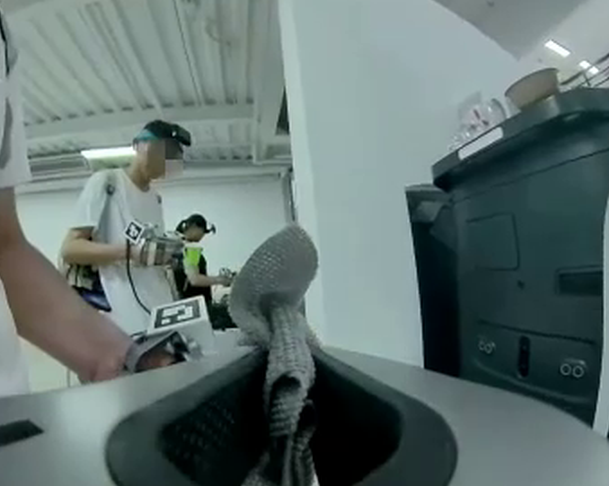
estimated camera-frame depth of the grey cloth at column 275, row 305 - 11.1 cm
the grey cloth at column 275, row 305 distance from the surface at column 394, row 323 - 57.1 cm
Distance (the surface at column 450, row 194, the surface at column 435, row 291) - 37.0 cm
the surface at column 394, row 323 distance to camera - 61.2 cm
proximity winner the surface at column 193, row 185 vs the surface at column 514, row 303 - The surface at column 514, row 303
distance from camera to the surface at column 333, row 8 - 67.1 cm
